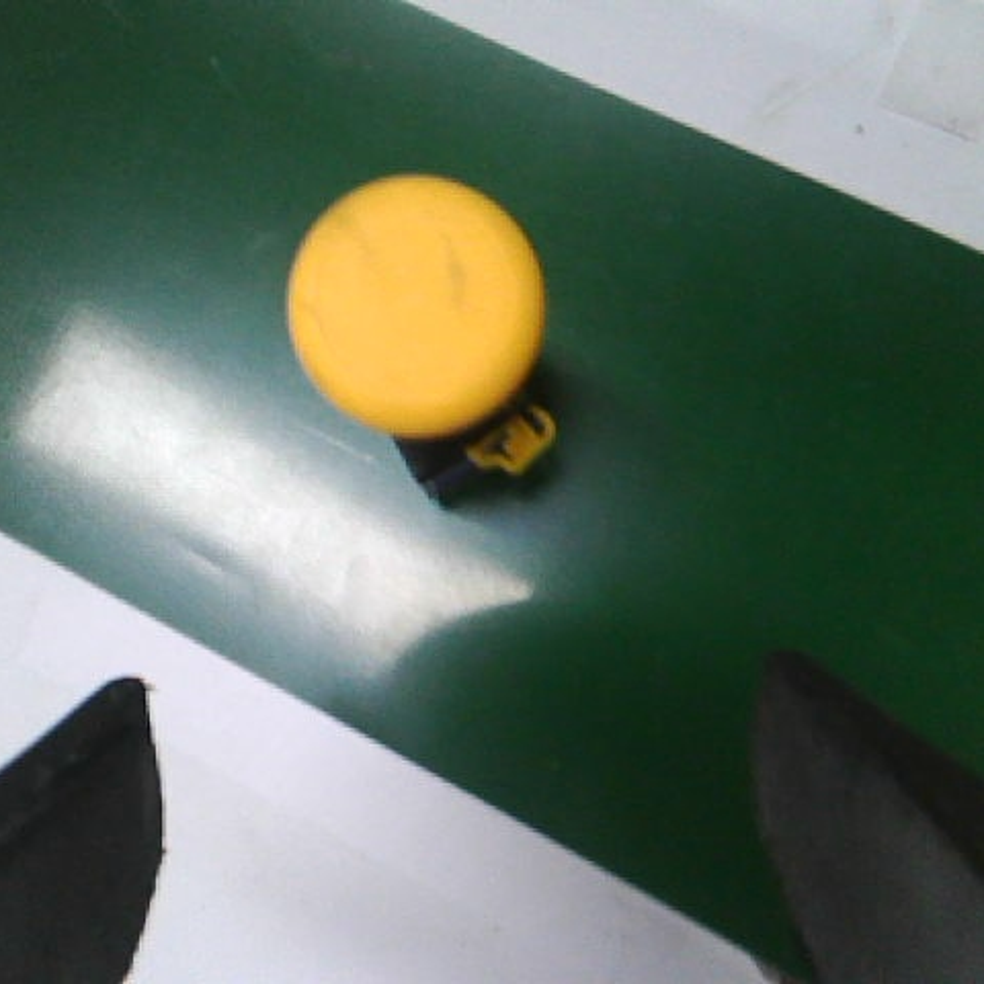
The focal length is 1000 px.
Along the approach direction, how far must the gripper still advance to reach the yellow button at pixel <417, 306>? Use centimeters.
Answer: Around 3.6 centimeters forward.
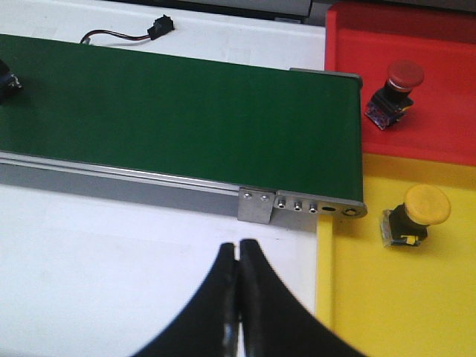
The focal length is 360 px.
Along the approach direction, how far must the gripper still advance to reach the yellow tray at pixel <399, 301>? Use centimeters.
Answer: Around 17.3 centimeters forward.
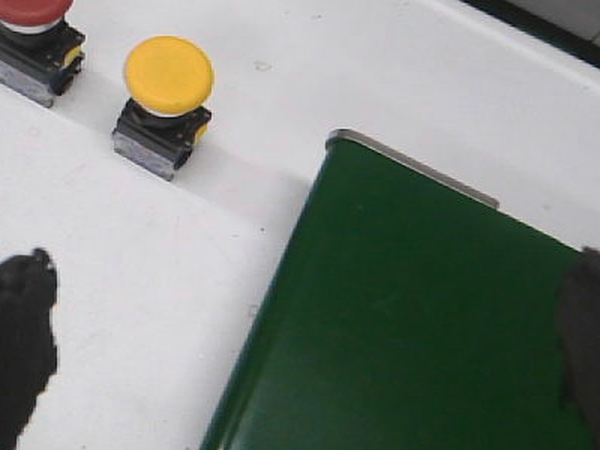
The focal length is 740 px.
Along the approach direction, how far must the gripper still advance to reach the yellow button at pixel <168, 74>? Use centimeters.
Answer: Around 20.8 centimeters forward.
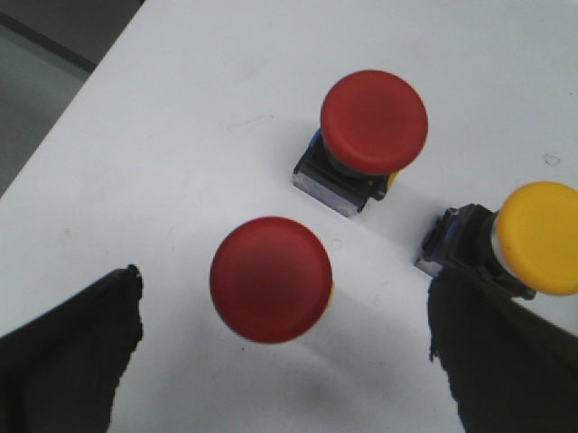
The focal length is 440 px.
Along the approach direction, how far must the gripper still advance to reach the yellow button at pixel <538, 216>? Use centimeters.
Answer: Around 4.3 centimeters forward.
